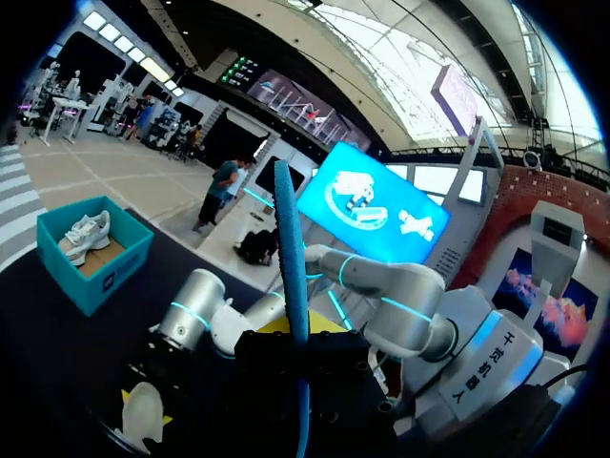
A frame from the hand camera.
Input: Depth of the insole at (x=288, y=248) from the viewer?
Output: The camera is 0.081 meters from the insole at (x=288, y=248).
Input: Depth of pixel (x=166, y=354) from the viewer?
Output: The camera is 0.282 meters from pixel (x=166, y=354).
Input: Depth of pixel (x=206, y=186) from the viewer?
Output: The camera is 5.036 meters from pixel (x=206, y=186).
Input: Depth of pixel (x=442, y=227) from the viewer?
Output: The camera is 1.196 meters from pixel (x=442, y=227).
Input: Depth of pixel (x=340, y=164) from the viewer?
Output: The camera is 1.433 meters from pixel (x=340, y=164).
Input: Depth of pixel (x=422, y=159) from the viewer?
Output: The camera is 4.397 meters from pixel (x=422, y=159).
